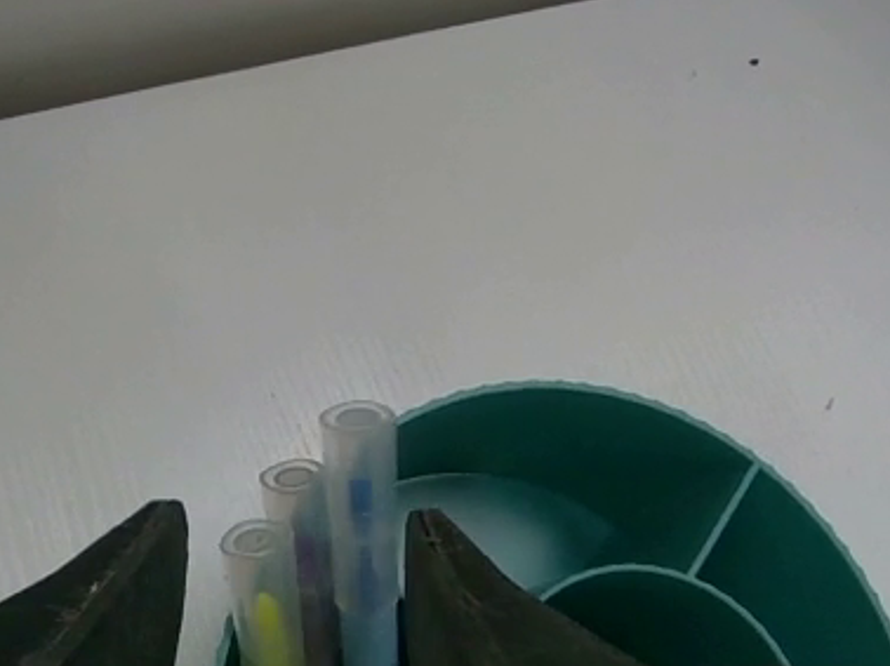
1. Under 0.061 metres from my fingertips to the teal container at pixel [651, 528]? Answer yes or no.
no
